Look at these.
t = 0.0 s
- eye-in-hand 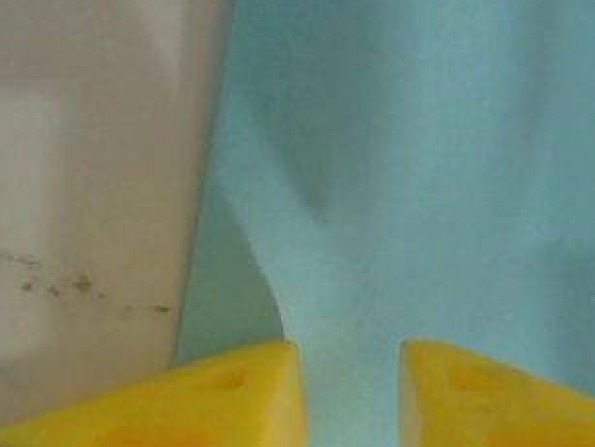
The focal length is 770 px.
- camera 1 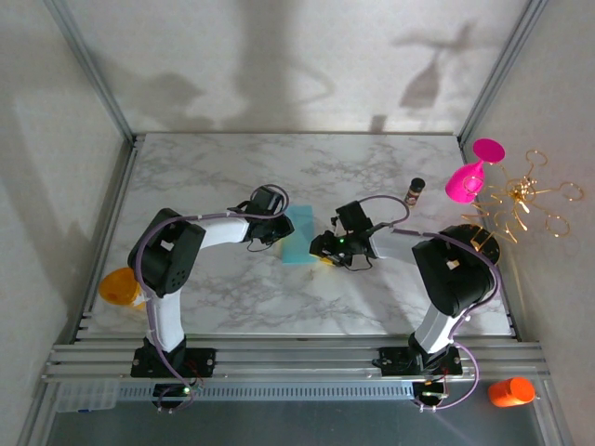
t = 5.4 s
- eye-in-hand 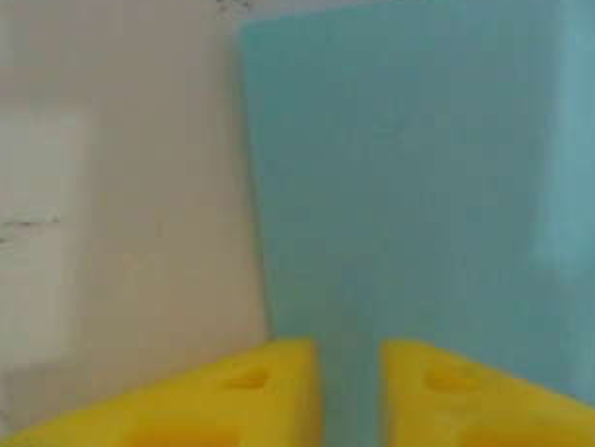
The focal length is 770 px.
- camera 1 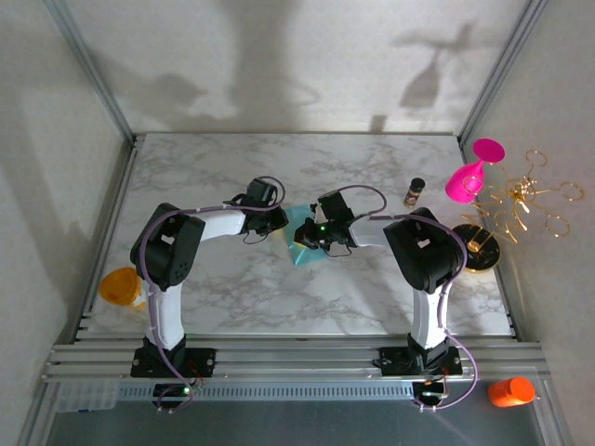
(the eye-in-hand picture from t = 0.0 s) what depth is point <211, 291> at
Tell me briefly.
Roughly 0.086 metres.
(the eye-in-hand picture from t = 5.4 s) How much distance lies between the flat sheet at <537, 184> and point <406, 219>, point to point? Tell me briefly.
approx 0.022 metres
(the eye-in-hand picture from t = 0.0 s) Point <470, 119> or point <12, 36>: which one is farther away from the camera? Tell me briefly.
Farther: point <470, 119>
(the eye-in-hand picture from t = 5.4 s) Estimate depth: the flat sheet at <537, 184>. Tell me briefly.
Looks like 0.105 metres.
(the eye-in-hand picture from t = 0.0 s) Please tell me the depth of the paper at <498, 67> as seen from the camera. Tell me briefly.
Its depth is about 0.095 metres.
